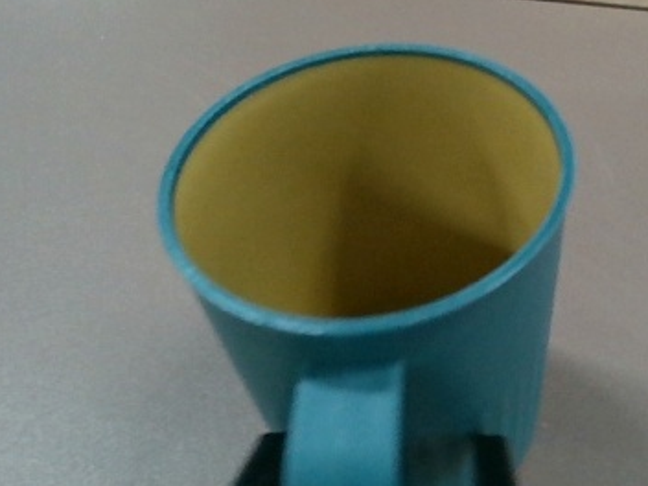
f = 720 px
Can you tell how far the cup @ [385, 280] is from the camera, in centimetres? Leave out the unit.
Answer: 17
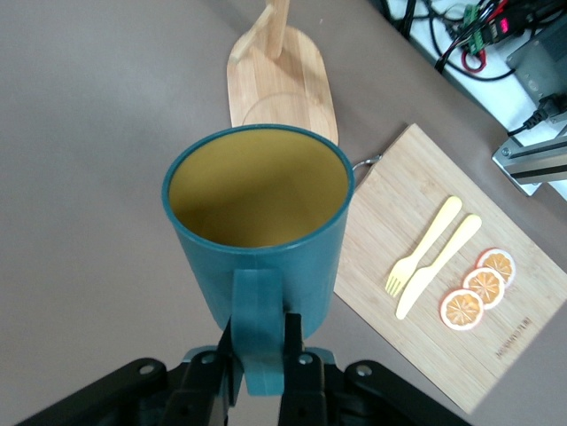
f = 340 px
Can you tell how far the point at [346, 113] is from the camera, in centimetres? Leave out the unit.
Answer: 47
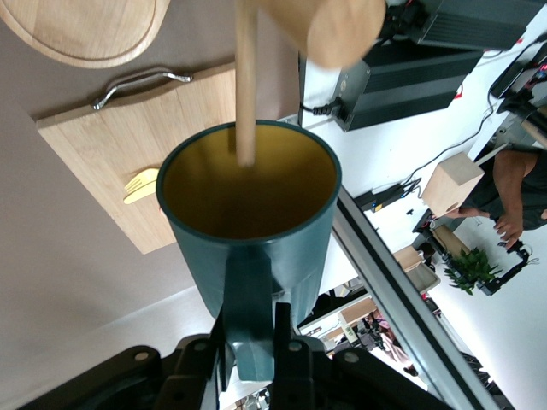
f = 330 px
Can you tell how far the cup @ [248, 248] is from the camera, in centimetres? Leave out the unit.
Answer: 12
